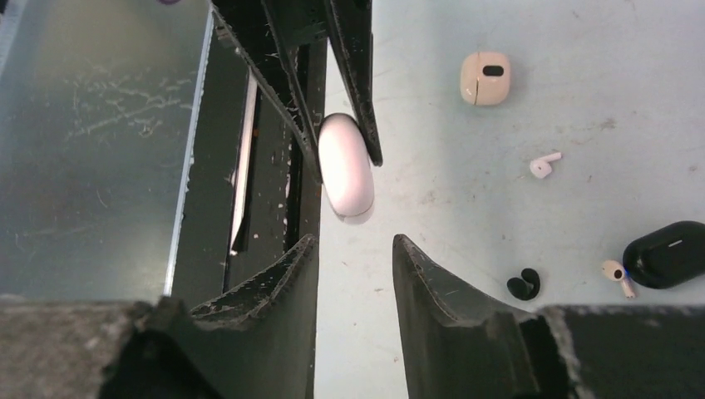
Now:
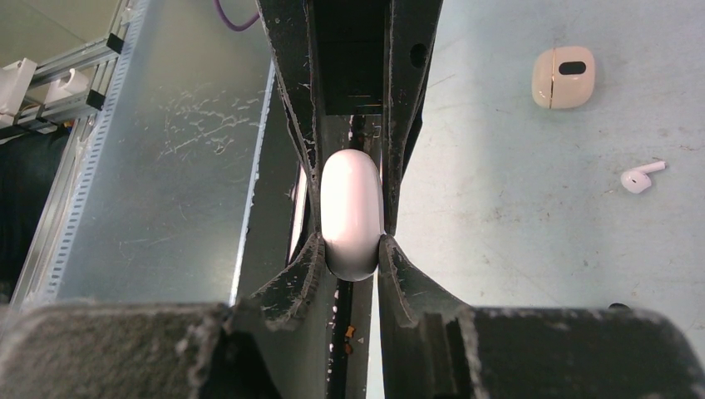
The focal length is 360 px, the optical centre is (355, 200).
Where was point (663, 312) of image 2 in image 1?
[559, 273]
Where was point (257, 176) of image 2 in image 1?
[192, 161]
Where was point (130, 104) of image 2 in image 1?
[23, 75]
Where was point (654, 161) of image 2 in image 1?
[553, 152]
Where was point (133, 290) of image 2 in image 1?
[38, 288]
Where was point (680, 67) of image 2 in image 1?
[570, 77]
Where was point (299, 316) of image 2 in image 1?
on the gripper
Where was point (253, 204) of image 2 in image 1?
[188, 189]
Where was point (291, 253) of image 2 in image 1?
[233, 239]
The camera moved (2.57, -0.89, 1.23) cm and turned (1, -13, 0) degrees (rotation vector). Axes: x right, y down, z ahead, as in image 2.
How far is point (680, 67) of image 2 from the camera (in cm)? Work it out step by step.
In image 1: (570, 77)
Lens distortion: small
Corrected for the turn = (570, 77) rotated by (-1, 13, 0) degrees = (699, 61)
Parallax in x = 699 - 680 = 19 px
Pixels from centre = 699 - 355 = 344 px
Depth = (focal length × move right - pixels from centre × move ahead) / parallax = (360 × 2.57 - 344 × 1.23) / 19 = (925.2 - 423.12) / 19 = 502.08 / 19 = 26.4 cm
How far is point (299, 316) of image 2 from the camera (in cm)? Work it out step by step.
In image 1: it moves with the camera, so can't triangulate
Estimated depth ≈ 7.5 cm
